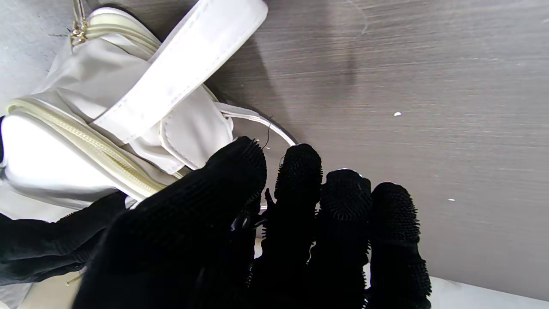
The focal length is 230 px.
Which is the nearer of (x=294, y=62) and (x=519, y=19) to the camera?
(x=519, y=19)

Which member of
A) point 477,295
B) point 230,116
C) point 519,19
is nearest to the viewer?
point 519,19

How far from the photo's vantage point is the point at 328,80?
15.4 cm

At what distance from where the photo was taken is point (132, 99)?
0.123 m

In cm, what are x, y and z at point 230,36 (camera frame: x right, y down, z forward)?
(-1.7, -5.5, 10.1)

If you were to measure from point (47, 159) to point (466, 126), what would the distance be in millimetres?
270

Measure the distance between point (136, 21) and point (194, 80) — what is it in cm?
8.8

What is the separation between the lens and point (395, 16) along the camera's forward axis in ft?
0.370

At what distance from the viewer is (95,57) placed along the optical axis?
0.154 m

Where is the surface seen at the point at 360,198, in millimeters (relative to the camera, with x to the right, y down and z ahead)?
(38, 14, 96)

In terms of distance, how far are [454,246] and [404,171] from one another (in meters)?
0.190

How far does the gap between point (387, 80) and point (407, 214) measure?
8.4cm

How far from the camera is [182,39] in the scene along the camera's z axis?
0.100 meters

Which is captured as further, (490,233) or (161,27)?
(490,233)

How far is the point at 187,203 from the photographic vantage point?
6.7 centimetres

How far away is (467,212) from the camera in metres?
0.232

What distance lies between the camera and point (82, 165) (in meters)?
0.146

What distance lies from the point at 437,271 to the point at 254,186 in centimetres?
47.9

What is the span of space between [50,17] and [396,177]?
0.320 metres

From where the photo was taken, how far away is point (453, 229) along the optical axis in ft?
0.888

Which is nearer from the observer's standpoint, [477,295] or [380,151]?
[380,151]

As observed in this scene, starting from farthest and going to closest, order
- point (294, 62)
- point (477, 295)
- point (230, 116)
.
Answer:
point (477, 295)
point (230, 116)
point (294, 62)

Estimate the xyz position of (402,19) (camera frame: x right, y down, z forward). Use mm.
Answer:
(65, -70, 113)
